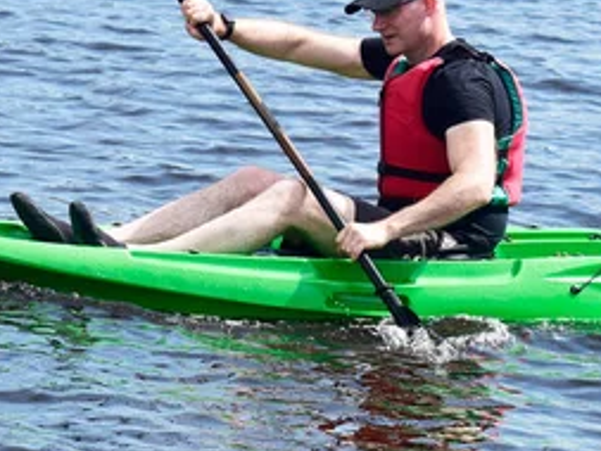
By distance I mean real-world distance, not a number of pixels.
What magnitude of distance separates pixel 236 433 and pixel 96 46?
936 centimetres

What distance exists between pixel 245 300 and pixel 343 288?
1.22 ft

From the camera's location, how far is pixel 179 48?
2098cm

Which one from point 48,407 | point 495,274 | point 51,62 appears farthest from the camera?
point 51,62

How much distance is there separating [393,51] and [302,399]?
4.88 ft

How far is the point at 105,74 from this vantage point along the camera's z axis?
64.3ft

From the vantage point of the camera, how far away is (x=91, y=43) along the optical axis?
2062 centimetres

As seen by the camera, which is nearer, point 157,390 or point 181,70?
point 157,390

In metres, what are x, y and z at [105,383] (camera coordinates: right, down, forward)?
(-0.58, 0.47, 11.85)

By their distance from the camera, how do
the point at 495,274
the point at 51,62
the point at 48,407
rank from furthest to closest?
1. the point at 51,62
2. the point at 495,274
3. the point at 48,407

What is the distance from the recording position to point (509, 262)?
44.5ft

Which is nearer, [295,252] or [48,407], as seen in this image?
[48,407]

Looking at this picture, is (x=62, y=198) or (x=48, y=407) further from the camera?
(x=62, y=198)

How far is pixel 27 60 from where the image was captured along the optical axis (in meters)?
19.8

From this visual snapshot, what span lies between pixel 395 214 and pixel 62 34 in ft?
27.0

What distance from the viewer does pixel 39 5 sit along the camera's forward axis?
21.9 metres

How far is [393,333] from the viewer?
13.1 metres

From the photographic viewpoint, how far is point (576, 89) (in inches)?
814

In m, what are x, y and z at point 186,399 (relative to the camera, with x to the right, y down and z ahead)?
(-0.34, 0.52, 11.74)

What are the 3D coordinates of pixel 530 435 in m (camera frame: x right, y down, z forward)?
(0.68, 0.62, 11.79)

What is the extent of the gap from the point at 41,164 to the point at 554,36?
648 centimetres

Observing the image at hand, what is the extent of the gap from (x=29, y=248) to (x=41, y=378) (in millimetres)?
969

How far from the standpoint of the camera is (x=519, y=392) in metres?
12.5
